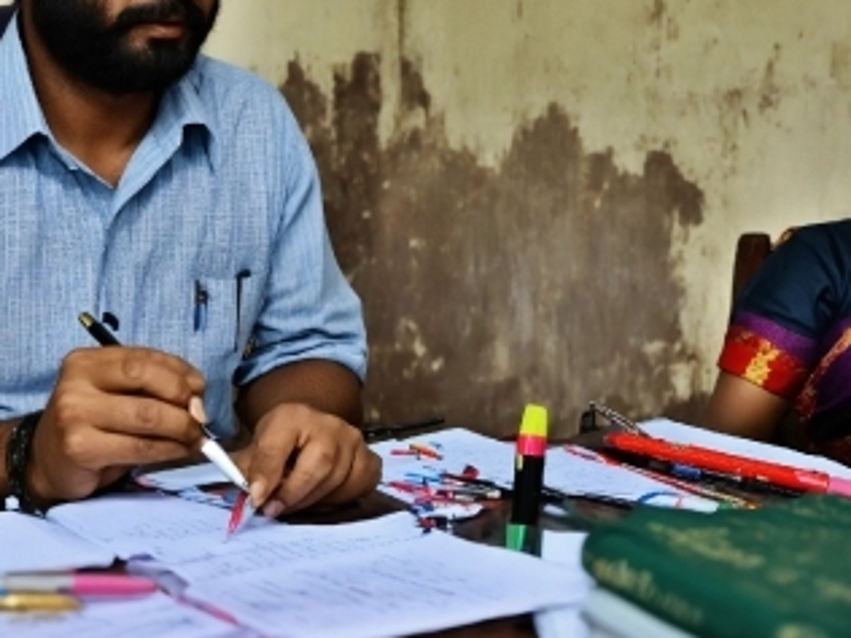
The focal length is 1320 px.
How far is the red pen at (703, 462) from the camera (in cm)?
118.8
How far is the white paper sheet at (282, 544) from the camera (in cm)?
97.6
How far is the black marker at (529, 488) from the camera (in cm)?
100.5
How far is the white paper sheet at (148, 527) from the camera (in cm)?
100.7
